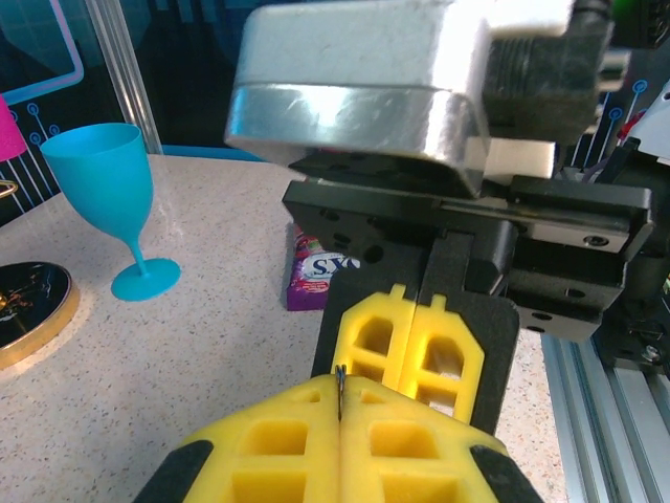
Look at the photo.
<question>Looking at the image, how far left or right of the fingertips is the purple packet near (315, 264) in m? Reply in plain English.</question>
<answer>0.027 metres to the left, roughly.</answer>
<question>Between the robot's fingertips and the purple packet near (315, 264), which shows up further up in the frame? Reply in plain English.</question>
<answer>The purple packet near (315, 264) is further up in the frame.</answer>
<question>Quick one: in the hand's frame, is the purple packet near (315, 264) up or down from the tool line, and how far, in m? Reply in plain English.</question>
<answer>Move 0.136 metres down.</answer>
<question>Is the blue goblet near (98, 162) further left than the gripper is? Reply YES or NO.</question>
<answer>YES.</answer>
